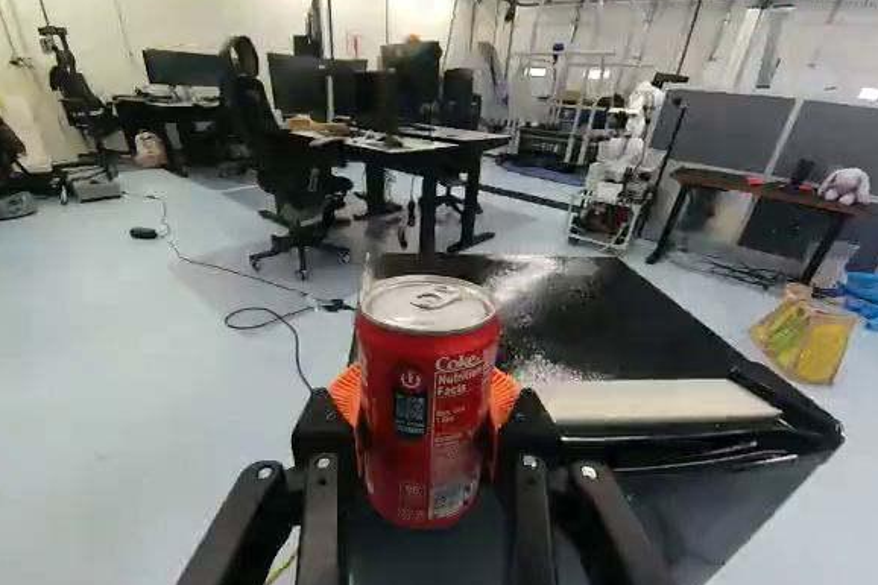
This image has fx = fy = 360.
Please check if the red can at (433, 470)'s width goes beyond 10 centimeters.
nope

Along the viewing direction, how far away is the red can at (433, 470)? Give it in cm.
15.9 centimeters, roughly.

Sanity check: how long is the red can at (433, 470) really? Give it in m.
Around 0.117 meters, longest side.

